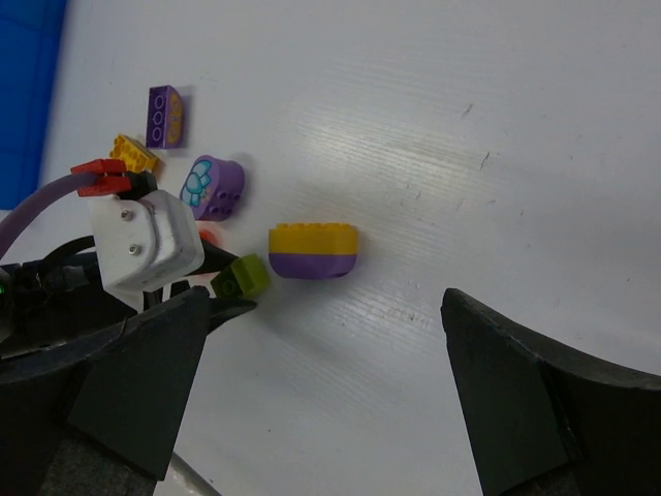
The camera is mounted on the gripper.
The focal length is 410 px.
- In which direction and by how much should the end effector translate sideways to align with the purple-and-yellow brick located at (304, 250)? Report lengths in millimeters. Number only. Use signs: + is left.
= 22
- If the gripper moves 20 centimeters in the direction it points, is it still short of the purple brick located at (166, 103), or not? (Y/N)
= Y
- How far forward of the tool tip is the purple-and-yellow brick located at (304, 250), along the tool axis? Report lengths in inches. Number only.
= 4.4
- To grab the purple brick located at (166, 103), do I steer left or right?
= left
